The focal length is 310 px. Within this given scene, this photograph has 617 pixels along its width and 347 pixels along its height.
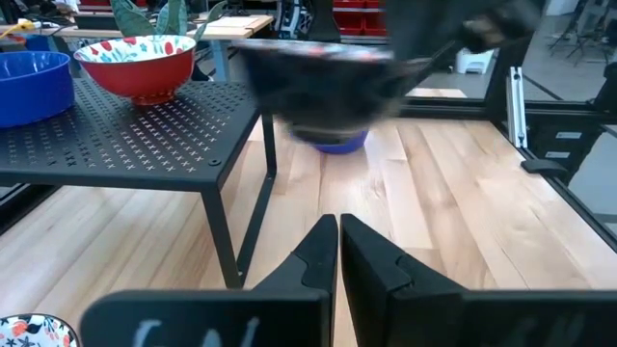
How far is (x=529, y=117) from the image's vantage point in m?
0.615

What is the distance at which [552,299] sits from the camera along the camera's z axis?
1.36 inches

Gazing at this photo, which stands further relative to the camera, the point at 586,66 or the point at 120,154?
the point at 586,66

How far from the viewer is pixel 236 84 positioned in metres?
0.390

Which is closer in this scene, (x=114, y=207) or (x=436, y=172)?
(x=114, y=207)

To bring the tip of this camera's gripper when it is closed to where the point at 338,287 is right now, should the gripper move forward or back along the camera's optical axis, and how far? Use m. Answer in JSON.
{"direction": "forward", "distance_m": 0.202}

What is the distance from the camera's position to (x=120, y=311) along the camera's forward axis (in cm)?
3.4

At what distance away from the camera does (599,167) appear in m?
2.054

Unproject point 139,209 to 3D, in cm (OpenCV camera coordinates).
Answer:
(-22.4, 4.3, 40.6)

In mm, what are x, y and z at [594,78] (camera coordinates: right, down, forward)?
(2996, -1042, 3268)

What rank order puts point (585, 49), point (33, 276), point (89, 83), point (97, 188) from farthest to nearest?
point (585, 49)
point (97, 188)
point (89, 83)
point (33, 276)

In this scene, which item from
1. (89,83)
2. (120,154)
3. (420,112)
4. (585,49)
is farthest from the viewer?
(585,49)

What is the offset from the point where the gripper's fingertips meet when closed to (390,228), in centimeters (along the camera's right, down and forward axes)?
(8.7, 4.4, 26.8)

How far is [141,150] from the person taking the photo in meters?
0.260

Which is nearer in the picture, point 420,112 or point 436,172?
point 436,172

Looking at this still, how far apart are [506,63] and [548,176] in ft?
0.764

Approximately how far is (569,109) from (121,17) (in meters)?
0.825

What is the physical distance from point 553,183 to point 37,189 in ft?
2.416

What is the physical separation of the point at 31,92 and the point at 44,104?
0.053 ft

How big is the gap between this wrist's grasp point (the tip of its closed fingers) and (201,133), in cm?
21.5

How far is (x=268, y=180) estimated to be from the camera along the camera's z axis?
0.458 m

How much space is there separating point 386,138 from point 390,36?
14.20 inches

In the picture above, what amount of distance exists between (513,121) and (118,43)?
62.7 cm

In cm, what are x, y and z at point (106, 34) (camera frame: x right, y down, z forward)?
(-123.0, -86.0, 185.9)

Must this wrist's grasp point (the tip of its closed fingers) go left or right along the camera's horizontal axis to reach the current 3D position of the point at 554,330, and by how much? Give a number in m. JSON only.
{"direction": "right", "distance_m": 0.018}

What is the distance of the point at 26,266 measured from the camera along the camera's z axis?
12.99 inches

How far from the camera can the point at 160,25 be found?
484 millimetres
